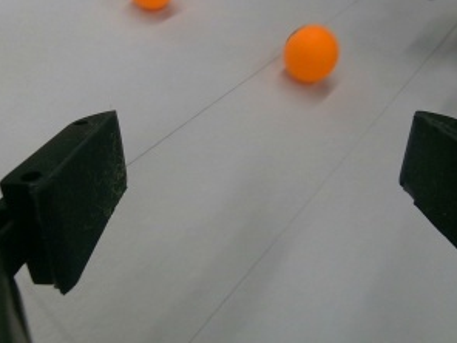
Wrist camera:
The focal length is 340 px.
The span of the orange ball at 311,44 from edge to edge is 3.6 centimeters.
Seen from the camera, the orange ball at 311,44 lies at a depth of 22.9 centimeters.
